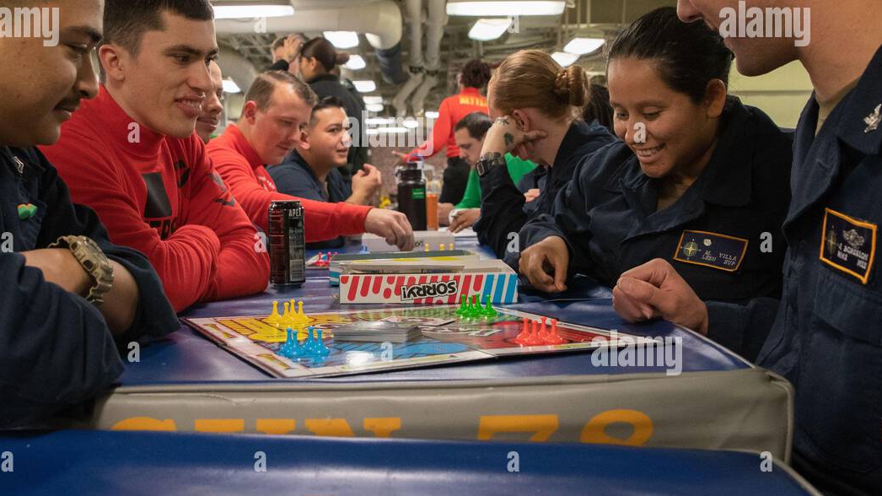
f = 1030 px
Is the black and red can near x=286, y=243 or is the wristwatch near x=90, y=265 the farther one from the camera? the black and red can
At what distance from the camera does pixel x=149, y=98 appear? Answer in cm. approximately 167.8 centimeters
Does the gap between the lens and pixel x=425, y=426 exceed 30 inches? yes
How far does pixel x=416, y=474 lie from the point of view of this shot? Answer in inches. approximately 37.4 inches
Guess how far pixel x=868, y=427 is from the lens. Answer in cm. approximately 108.0 centimeters
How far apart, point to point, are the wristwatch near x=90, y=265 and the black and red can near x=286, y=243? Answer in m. approximately 0.629 meters
